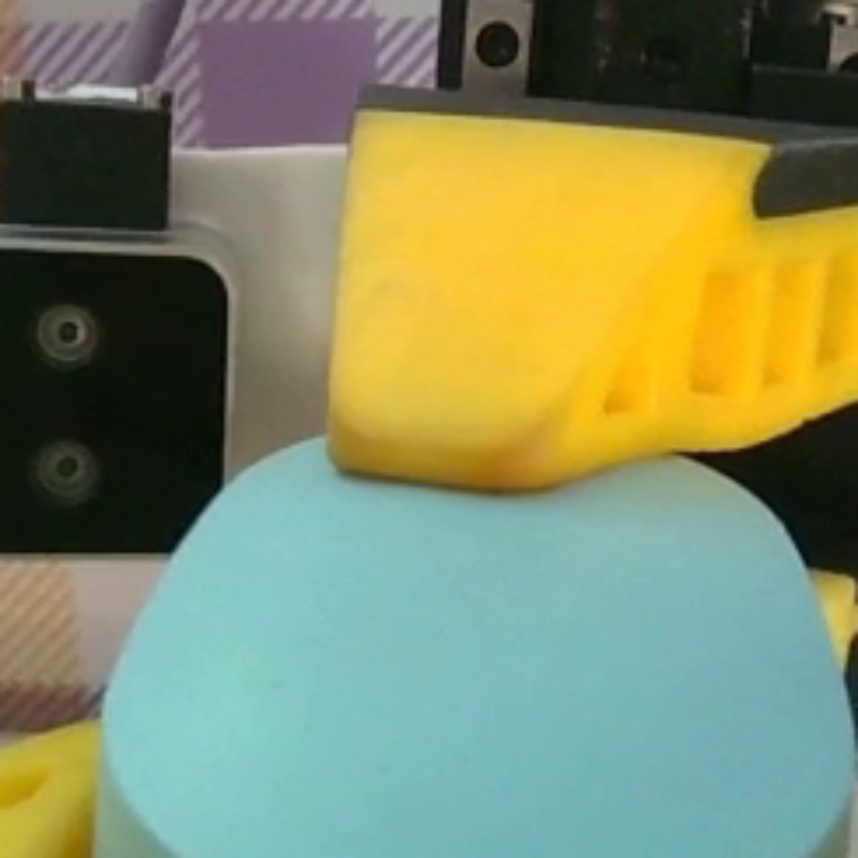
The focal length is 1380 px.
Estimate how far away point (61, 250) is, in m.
0.168
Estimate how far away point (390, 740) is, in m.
0.066
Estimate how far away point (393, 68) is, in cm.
66.1
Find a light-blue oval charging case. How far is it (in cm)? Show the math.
Location: (474, 782)
Opposite edges: (103, 777), (852, 777)
Apparent size = 852 - 103 = 749 px
Actual size ~ 3.6 cm
Distance = focal length * actual size / apparent size = 1380 * 3.6 / 749 = 6.6 cm
